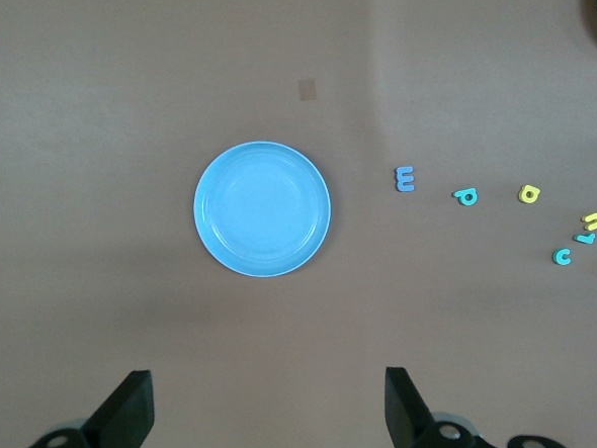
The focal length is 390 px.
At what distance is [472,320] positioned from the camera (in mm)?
615

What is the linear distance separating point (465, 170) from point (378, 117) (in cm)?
15.2

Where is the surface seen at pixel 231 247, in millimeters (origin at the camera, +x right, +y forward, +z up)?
(-102, 592, -35)

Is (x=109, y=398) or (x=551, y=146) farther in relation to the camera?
(x=551, y=146)

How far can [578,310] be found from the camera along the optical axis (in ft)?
2.01

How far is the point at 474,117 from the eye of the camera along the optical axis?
0.57 metres

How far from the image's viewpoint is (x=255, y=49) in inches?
22.10

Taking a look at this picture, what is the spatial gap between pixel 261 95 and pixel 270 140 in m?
0.07

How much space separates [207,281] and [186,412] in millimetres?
226

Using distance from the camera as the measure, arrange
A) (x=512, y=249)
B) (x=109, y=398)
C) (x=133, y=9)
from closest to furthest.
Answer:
(x=109, y=398) → (x=133, y=9) → (x=512, y=249)

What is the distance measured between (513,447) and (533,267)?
0.59 meters

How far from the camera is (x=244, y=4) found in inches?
21.77

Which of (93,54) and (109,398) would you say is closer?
(109,398)

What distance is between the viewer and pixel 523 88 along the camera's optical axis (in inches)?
22.40

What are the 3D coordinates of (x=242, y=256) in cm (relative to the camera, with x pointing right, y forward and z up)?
(-8.5, 59.2, -4.9)

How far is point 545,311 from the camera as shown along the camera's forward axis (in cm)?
61.4

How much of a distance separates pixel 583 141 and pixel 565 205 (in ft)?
0.32

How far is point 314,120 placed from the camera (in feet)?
1.89

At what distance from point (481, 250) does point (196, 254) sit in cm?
43.6

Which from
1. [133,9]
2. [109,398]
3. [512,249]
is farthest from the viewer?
[512,249]

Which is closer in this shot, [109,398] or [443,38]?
[109,398]

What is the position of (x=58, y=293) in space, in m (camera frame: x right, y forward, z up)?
(-0.379, 0.609, -0.110)

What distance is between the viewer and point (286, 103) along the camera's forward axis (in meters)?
0.57
